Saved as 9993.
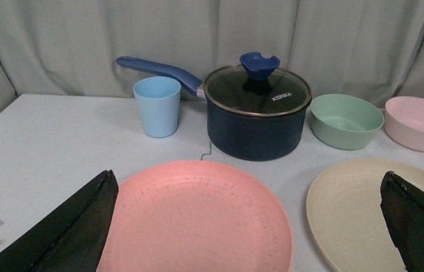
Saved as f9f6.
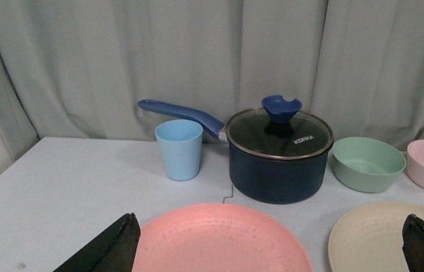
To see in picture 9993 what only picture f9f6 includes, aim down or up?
up
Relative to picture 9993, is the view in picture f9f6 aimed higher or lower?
higher
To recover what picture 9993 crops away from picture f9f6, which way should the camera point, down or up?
up
